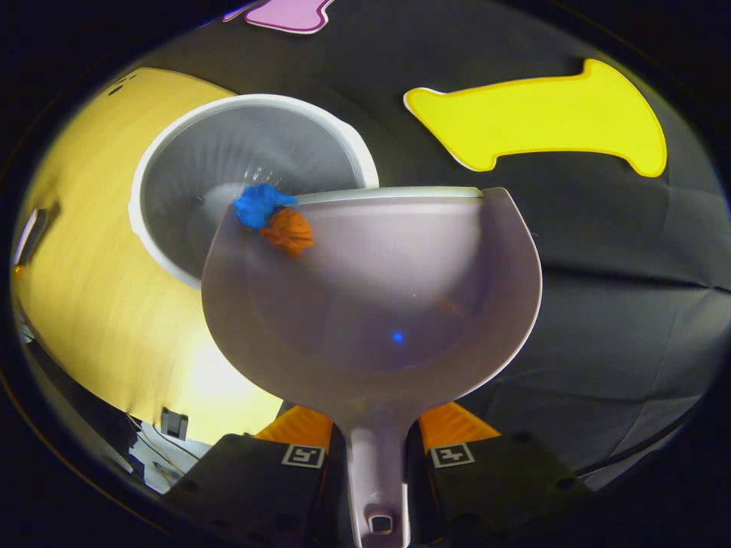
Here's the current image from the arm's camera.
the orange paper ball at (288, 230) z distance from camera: 6.7 inches
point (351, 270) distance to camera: 6.7 inches
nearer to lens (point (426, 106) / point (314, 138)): point (426, 106)
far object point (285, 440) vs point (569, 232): point (569, 232)
